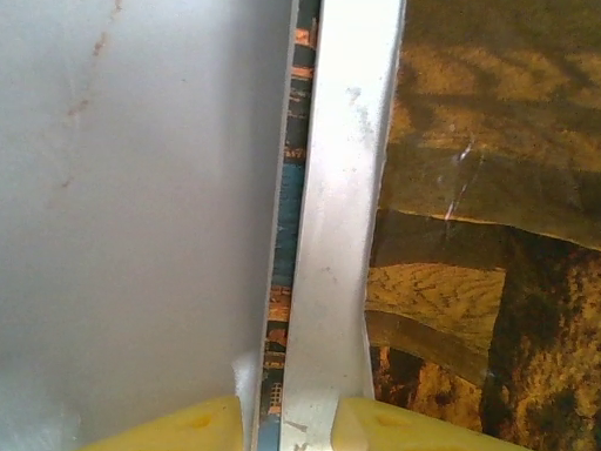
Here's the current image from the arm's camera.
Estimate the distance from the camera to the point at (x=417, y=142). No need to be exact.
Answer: About 8cm
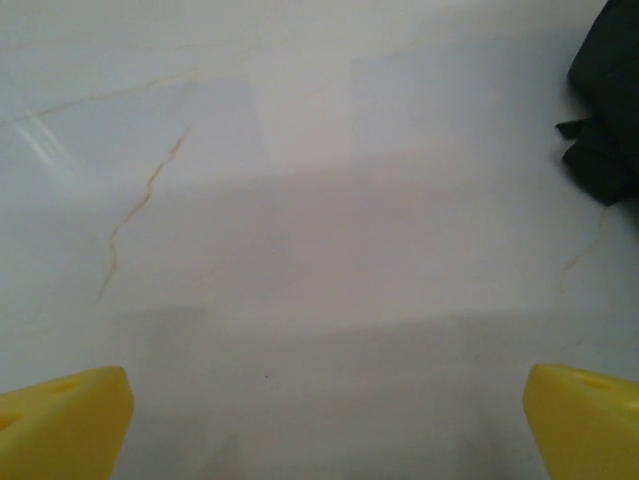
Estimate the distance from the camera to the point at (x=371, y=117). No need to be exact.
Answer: About 21cm
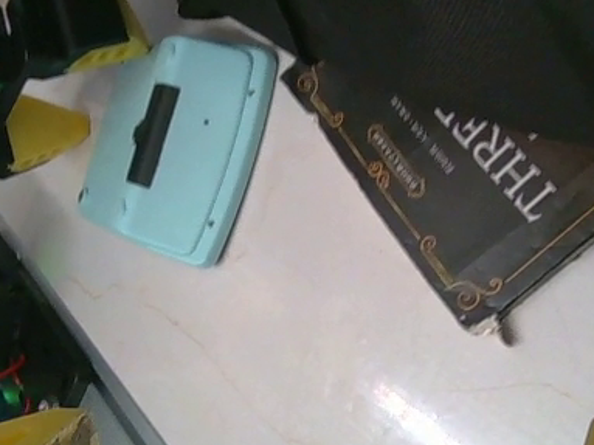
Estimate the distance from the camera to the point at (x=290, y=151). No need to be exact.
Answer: About 30cm
